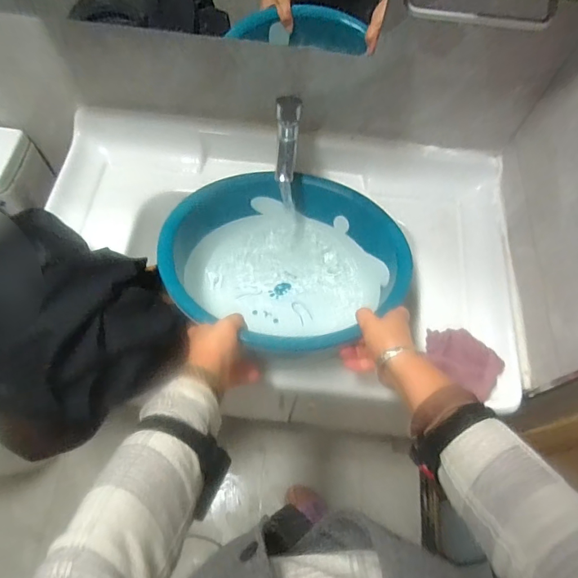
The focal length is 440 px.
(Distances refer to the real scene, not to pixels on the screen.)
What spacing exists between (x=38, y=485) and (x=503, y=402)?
119.6cm

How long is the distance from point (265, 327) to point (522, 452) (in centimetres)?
42.8

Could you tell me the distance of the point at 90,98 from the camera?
0.811 metres

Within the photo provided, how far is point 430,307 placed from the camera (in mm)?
747

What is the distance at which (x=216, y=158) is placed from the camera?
84.1cm

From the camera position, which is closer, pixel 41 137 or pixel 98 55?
pixel 98 55

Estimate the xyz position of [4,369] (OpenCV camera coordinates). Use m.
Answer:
(-0.346, 0.098, 0.538)

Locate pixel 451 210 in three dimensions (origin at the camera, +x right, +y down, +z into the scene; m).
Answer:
(0.301, -0.146, 0.822)

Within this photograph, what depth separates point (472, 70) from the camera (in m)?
0.761

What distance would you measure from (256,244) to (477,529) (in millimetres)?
578

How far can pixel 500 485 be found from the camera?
367mm

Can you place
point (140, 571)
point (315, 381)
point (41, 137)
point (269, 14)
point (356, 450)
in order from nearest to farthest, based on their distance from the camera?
point (140, 571), point (315, 381), point (269, 14), point (41, 137), point (356, 450)

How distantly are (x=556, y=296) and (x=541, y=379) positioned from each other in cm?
12.4

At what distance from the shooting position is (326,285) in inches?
31.03

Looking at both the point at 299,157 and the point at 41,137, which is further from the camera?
the point at 41,137

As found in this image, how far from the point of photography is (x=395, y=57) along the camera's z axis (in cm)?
75.6

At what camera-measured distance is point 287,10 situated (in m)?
0.839

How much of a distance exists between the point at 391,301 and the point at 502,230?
28.5cm

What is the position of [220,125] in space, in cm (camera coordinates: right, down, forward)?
(-12.5, -29.9, 81.1)

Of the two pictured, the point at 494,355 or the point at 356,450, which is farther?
the point at 356,450

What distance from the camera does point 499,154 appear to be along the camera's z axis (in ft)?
2.665

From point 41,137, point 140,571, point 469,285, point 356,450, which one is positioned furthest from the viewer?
point 356,450

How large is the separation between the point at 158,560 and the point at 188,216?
19.01 inches
